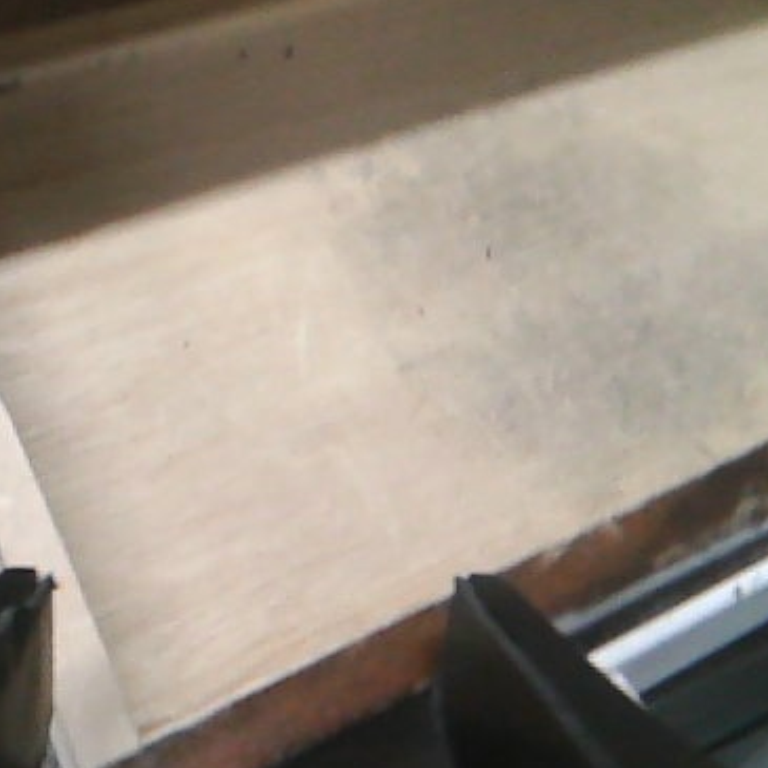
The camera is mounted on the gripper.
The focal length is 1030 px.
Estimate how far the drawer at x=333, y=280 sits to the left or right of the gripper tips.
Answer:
Right by 24 millimetres
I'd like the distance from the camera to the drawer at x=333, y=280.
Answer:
272 millimetres
